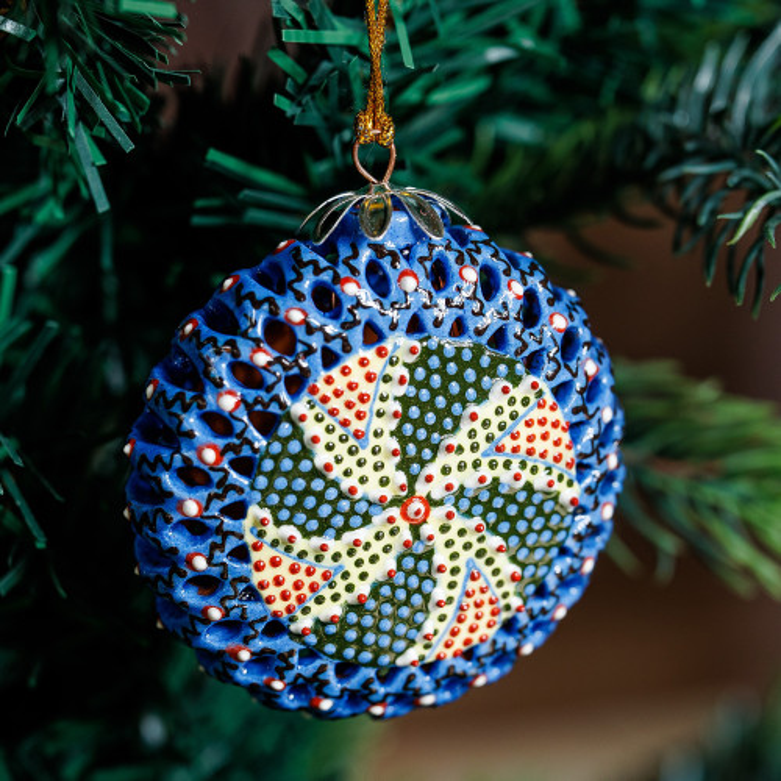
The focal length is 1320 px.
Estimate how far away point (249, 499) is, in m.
0.177
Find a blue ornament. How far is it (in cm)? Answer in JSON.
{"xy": [375, 463], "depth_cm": 18.2}
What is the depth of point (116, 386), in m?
0.221
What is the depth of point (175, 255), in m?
0.215
